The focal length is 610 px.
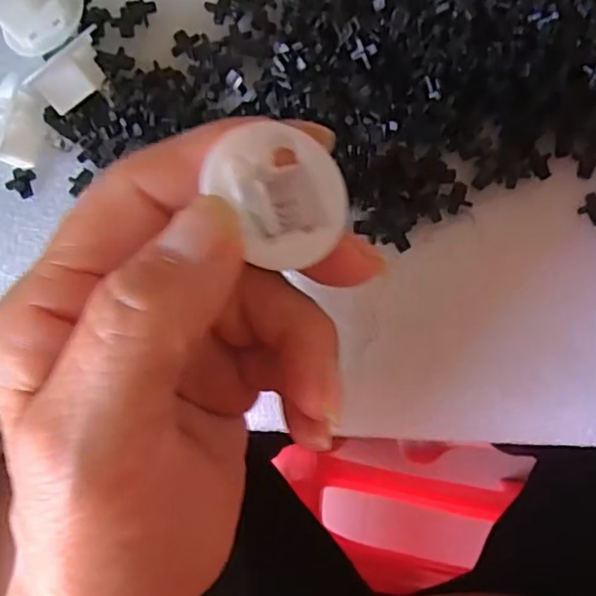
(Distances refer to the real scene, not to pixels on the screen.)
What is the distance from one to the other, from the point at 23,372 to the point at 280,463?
67.1 cm

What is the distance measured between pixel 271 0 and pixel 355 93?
49mm

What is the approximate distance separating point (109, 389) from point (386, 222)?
0.12 meters

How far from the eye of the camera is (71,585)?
12.5 centimetres

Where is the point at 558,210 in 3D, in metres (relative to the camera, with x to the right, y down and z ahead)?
(0.087, -0.029, 0.207)

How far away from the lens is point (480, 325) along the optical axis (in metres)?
0.21

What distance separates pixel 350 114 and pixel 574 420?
12.5 centimetres

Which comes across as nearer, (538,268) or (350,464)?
(538,268)

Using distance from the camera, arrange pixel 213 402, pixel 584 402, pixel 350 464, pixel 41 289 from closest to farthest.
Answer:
pixel 41 289, pixel 213 402, pixel 584 402, pixel 350 464

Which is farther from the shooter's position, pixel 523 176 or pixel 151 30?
pixel 151 30

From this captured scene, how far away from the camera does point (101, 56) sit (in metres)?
0.23

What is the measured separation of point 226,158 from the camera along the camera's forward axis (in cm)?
13.6

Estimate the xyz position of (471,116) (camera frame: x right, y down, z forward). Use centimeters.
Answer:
(5.8, -6.0, 21.1)

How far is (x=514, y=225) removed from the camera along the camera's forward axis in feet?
0.69

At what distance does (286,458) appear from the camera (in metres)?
0.78

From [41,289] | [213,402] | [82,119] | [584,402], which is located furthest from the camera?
[82,119]

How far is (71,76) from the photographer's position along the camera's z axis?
20.5 cm

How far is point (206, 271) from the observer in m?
0.12

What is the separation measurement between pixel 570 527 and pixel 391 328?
0.32 meters

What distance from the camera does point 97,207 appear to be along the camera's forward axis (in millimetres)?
140

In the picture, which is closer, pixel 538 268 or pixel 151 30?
pixel 538 268

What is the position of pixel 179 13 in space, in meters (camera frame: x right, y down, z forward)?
(-0.042, -0.101, 0.230)

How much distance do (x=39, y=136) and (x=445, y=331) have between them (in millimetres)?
153
